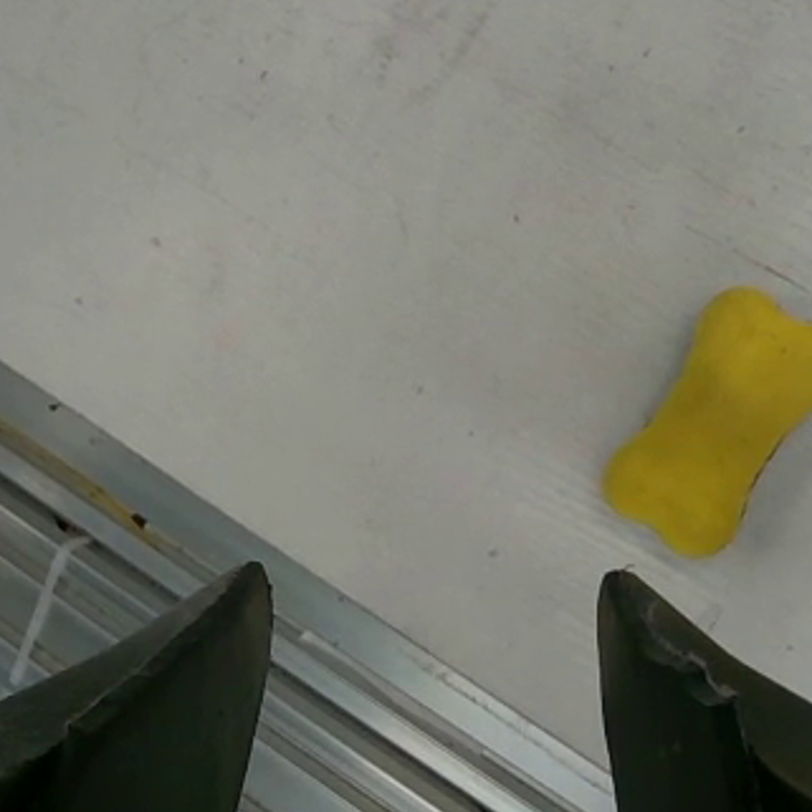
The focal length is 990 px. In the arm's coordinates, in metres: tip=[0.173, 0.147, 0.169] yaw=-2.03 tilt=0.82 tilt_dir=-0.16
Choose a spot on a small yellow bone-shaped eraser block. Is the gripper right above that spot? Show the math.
Small yellow bone-shaped eraser block: pixel (762, 368)
Going straight down, the gripper lands at: (604, 484)
Offset right in the image ≈ 0.043 m
Offset up in the image ≈ 0.033 m
Image right, in the arm's axes = (cos(yaw), sin(yaw)) = (cos(-2.03), sin(-2.03)) = (-0.443, -0.896)
Image up, in the arm's axes = (-sin(yaw), cos(yaw)) = (0.896, -0.443)
Move = offset right * image right + offset up * image up = 0.043 * (-0.443, -0.896) + 0.033 * (0.896, -0.443) = (0.011, -0.053) m
Target = tip + move = (0.173, 0.147) + (0.011, -0.053) = (0.184, 0.094) m
Distance to move = sqrt(0.011^2 + (-0.053)^2) = 0.054 m
Lined up (within 0.02 m)? 0.054 >= 0.02, so no
